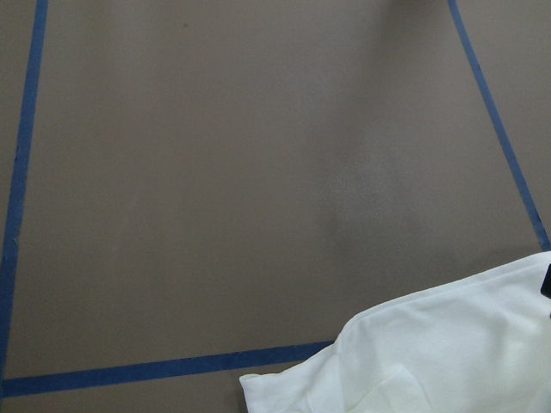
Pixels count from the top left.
**how far away is the surface at (439,88) from the camera in this shot
Measure in millimetres. Number only.**
373

**If I drew a straight line from the surface at (228,75) to the surface at (353,78), how long would it be in millimetres? Number only.**
112

**How far back from the lens is the surface at (82,97) in millimetres? Number only.**
316

**Does the surface at (353,78) sit beyond the 200 mm mark from the camera?**
Yes

**Please report the distance between the lens and the surface at (393,202). Measure in millimetres. Number only.**
320

